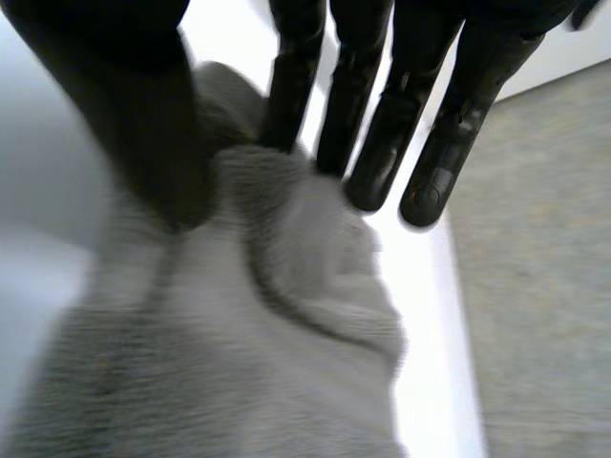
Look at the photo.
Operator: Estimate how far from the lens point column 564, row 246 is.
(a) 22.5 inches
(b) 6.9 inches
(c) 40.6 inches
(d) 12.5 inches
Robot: (a)
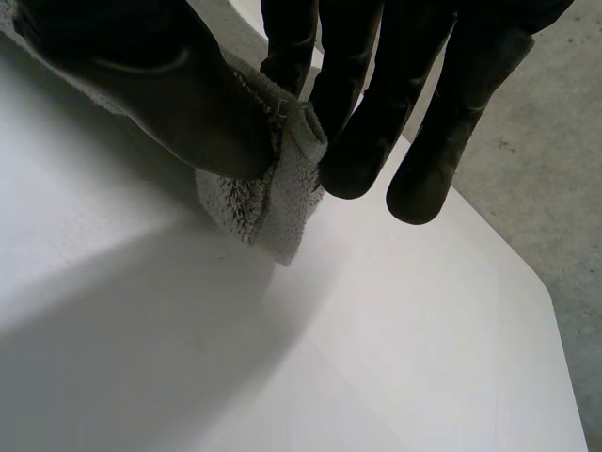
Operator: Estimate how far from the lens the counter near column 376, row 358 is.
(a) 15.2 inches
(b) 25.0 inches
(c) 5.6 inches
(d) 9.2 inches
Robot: (d)
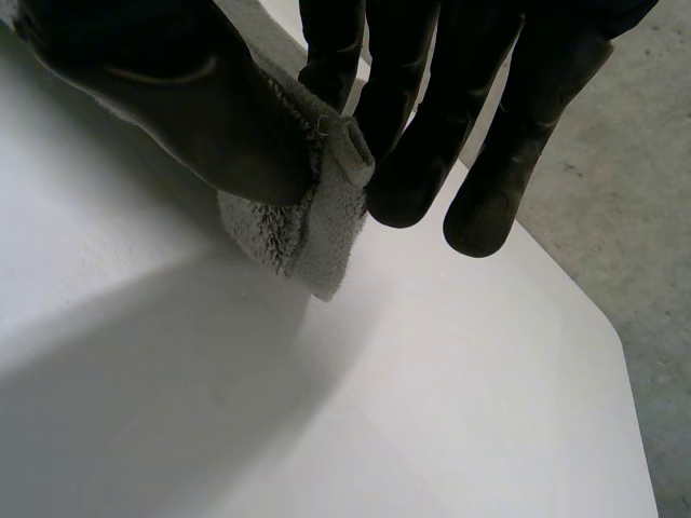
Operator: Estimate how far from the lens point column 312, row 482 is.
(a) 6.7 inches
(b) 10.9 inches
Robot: (a)
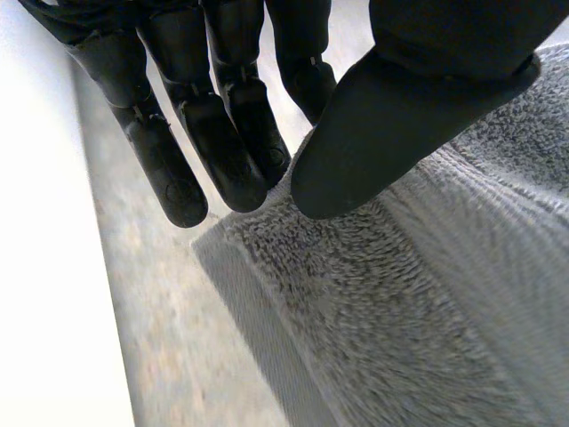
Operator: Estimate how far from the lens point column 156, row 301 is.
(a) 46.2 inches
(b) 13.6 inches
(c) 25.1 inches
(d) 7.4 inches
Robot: (c)
